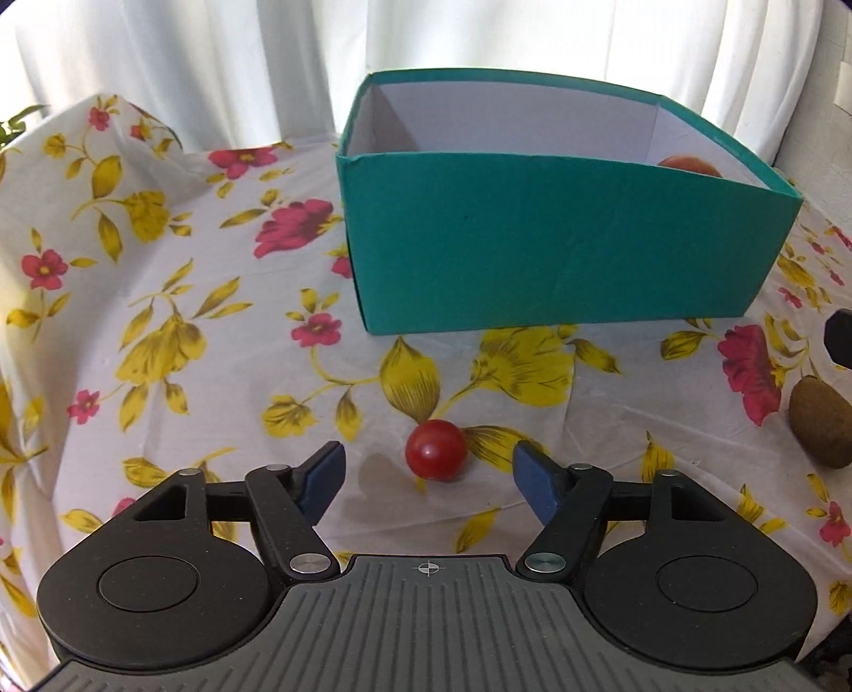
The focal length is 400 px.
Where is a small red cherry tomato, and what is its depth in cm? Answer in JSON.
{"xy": [437, 458], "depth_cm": 16.2}
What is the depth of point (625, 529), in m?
0.147
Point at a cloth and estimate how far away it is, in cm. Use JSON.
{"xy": [160, 320], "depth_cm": 24.4}
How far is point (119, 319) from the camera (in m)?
0.247
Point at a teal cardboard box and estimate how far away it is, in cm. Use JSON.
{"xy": [559, 240], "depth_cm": 17.9}
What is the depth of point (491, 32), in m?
0.349
